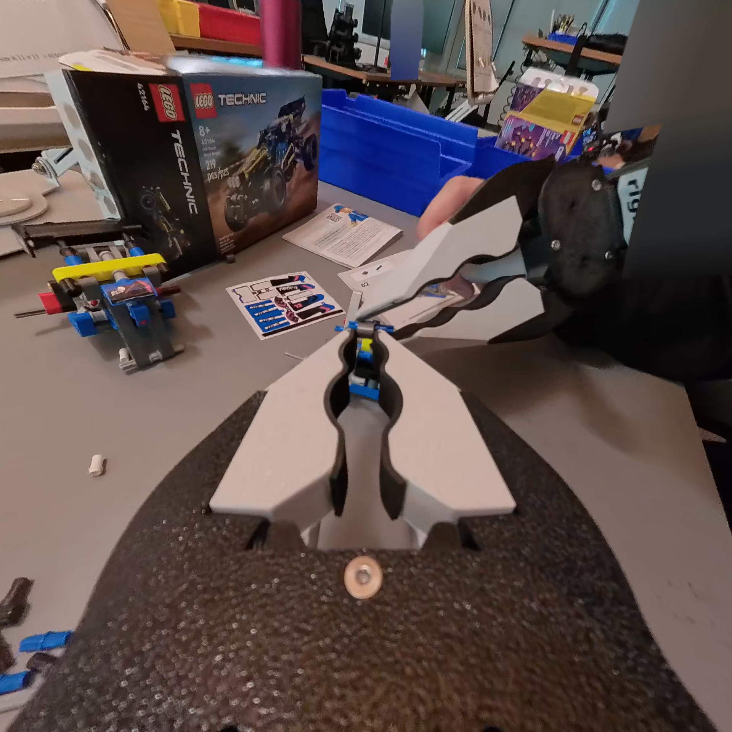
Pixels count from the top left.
### What's the range from the camera to the spot at pixel (48, 455)?
0.165 metres

### Q: distance between the spot at pixel (262, 416) and the spot at pixel (48, 455)?
0.165 metres

### Is the spot at pixel (606, 479) out past 0.1 metres from the camera?
Yes

### Where along the depth axis is the spot at pixel (487, 294), counting from the camera?
0.172 metres

### Say the depth of the spot at pixel (683, 470).
0.229 metres

### How far apart, point to point, are the spot at pixel (655, 705) and the spot at pixel (606, 479)?
0.217 metres

